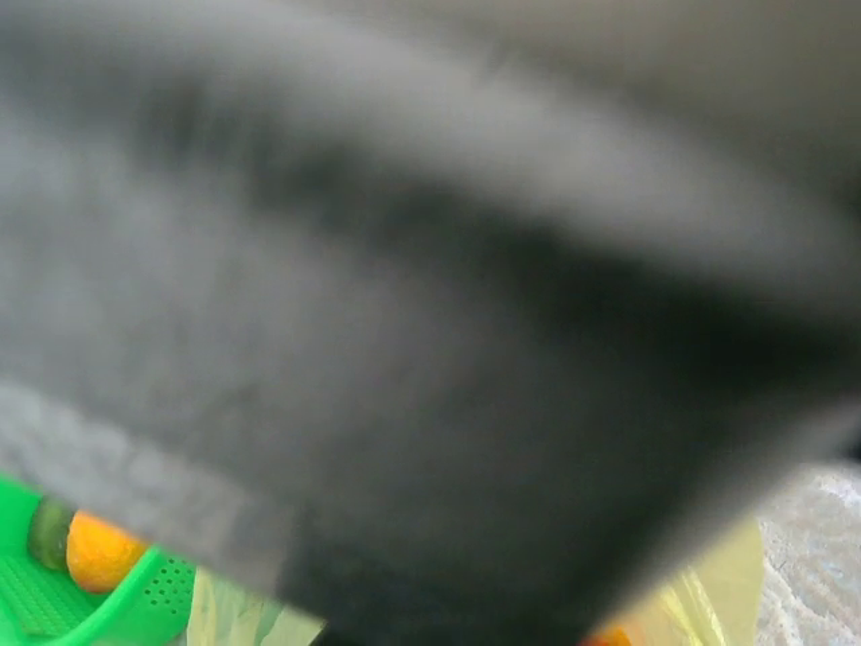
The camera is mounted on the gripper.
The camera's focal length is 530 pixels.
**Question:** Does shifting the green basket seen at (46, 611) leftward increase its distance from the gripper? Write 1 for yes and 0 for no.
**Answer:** 1

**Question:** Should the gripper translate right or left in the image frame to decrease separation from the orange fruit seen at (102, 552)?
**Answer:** left

